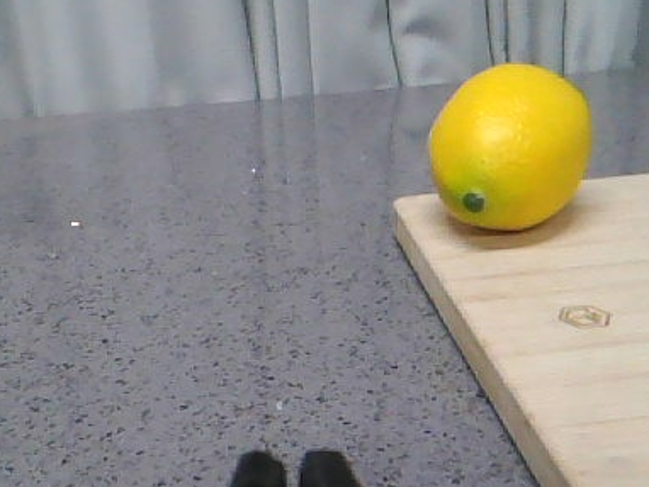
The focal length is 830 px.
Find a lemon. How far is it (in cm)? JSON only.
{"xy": [513, 136], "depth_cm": 33.1}
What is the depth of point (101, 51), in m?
0.703
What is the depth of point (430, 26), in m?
0.706
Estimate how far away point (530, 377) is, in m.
0.258
